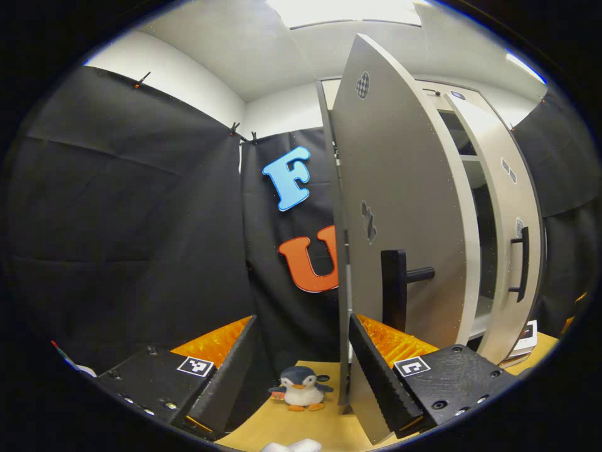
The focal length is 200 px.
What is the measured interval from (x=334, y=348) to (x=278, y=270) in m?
0.57

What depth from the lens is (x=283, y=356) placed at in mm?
894

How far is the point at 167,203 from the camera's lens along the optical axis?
0.60 meters

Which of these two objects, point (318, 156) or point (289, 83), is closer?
point (318, 156)

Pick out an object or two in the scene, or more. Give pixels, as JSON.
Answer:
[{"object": "toy penguin", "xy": [300, 390]}]

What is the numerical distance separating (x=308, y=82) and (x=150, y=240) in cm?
200.3

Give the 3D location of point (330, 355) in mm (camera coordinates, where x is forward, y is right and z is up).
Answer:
(867, 154, -797)

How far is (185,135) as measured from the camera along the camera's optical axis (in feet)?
2.17

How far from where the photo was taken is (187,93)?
36.45 inches

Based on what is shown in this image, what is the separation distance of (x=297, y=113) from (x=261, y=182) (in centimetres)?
93.7

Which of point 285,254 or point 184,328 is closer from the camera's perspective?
point 184,328

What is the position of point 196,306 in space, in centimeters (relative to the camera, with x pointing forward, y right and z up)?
(62.3, -39.3, -33.8)

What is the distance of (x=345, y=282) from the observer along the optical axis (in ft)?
1.07

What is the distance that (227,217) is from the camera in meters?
0.90

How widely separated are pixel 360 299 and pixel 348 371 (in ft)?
0.73

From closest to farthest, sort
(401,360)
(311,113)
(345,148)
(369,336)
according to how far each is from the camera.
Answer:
(401,360) → (369,336) → (345,148) → (311,113)

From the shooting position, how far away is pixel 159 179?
1.871 ft

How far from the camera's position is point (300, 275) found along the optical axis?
0.93 metres
